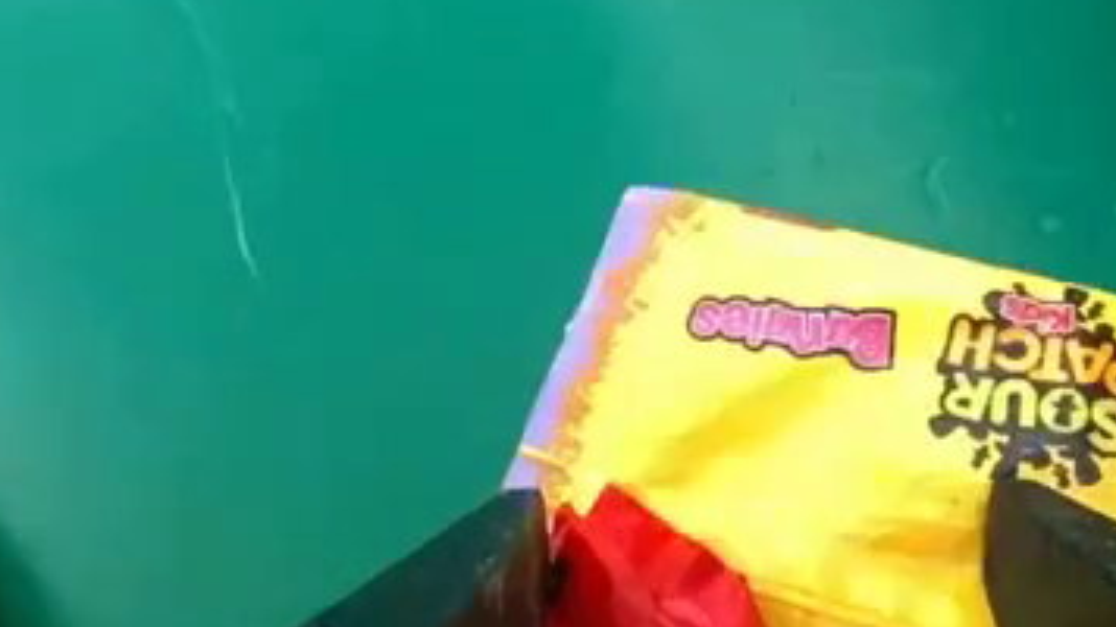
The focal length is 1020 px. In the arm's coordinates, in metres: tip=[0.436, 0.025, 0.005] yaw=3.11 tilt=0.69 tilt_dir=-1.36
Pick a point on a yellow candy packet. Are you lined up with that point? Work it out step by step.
Yellow candy packet: at (810, 374)
Spot straight below the gripper: (768, 535)
Offset right in the image ≈ 0.004 m
Offset up in the image ≈ 0.018 m
Image right, in the arm's axes = (cos(yaw), sin(yaw)) = (cos(3.11), sin(3.11)) = (-1.000, 0.032)
Image up, in the arm's axes = (-sin(yaw), cos(yaw)) = (-0.032, -1.000)
Move = offset right * image right + offset up * image up = 0.004 * (-1.000, 0.032) + 0.018 * (-0.032, -1.000) = (-0.005, -0.018) m
New position = tip + move = (0.436, 0.025) + (-0.005, -0.018) = (0.431, 0.007) m
Length of the move = sqrt((-0.005)^2 + (-0.018)^2) = 0.019 m
Lined up (within 0.02 m)? 0.019 < 0.02, so yes
